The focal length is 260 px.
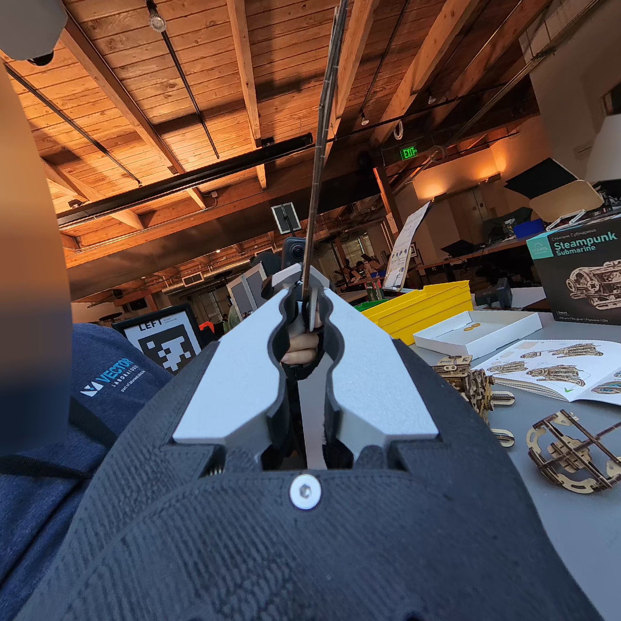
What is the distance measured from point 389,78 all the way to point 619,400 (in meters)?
5.038

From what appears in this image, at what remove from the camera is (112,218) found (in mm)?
4607

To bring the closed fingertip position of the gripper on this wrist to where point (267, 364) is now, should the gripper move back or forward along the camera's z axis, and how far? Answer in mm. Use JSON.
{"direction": "back", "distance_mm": 69}

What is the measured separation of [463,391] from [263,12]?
11.522 feet

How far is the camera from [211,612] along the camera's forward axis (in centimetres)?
3.7

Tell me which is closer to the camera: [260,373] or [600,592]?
[260,373]

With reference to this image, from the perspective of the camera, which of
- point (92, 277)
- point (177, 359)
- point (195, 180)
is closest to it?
point (177, 359)

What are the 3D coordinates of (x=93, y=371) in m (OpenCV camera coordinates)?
(-0.257, 0.072, 0.310)

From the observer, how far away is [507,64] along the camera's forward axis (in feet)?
14.770

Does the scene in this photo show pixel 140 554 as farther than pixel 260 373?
No

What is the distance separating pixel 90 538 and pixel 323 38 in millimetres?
4080

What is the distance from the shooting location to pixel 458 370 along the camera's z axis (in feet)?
1.031

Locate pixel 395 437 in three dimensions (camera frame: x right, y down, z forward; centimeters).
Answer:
(2.1, 3.1, 6.4)

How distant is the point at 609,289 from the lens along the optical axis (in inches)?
16.20

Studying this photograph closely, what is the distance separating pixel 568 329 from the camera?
0.467m

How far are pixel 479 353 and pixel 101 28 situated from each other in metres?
3.411

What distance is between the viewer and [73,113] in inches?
102.77

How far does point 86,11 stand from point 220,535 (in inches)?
132.36

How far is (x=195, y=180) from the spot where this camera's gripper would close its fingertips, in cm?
435.2

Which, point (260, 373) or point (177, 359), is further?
point (177, 359)

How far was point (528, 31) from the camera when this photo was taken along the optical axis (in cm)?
379.2

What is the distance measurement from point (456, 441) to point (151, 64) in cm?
366.6

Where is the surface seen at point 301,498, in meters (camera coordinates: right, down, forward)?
(-0.002, 0.037, 0.052)

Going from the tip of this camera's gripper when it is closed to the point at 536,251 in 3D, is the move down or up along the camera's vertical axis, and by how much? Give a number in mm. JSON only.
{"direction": "up", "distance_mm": 99}

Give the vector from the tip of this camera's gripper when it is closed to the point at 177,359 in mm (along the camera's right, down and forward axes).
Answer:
(-434, 173, 698)

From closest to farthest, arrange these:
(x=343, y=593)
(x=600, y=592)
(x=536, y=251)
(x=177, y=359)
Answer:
(x=343, y=593) → (x=600, y=592) → (x=536, y=251) → (x=177, y=359)

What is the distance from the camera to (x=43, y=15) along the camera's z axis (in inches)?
47.72
